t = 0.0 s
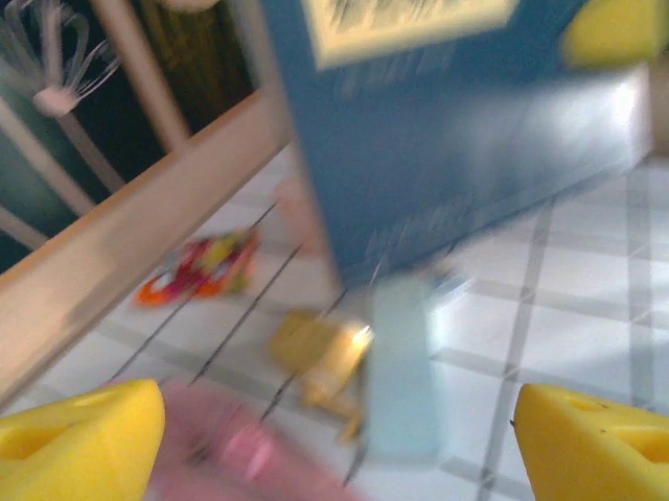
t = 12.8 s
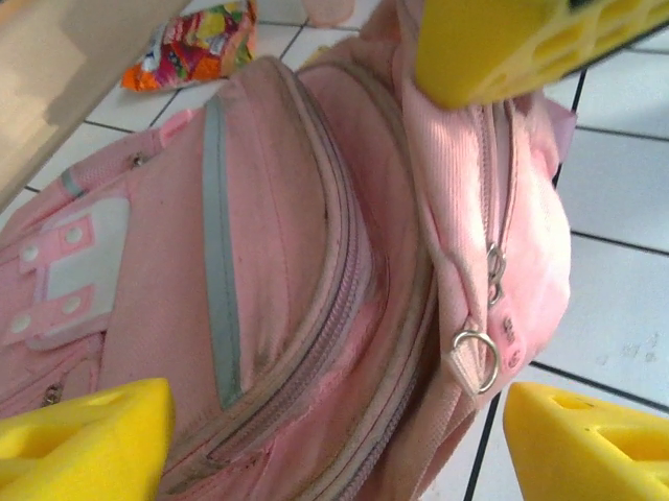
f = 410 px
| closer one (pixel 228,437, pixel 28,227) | Pixel 228,437 |
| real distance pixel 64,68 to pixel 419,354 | 0.554 m |
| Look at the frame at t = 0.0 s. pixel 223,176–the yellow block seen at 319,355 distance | 0.486 m |
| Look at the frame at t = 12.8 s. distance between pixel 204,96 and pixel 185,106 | 0.024 m |
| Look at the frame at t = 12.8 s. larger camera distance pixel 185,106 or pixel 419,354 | Pixel 185,106 |
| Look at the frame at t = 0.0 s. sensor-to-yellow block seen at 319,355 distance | 0.382 m |
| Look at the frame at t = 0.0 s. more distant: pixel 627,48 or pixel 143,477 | Pixel 627,48 |
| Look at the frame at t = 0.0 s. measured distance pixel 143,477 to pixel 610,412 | 0.093 m |
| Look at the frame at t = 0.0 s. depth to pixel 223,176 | 0.762 m |
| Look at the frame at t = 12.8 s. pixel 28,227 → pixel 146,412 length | 0.318 m |
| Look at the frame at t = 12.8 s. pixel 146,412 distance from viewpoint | 0.081 m |
